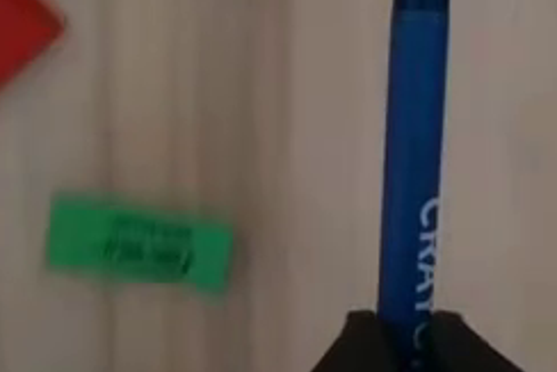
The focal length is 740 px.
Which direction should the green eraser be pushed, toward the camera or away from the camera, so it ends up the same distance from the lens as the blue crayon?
Toward the camera.
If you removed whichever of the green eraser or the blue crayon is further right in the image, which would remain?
The green eraser.
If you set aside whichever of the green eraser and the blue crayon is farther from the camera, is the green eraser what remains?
No.
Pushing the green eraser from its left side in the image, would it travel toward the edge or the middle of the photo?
The middle.
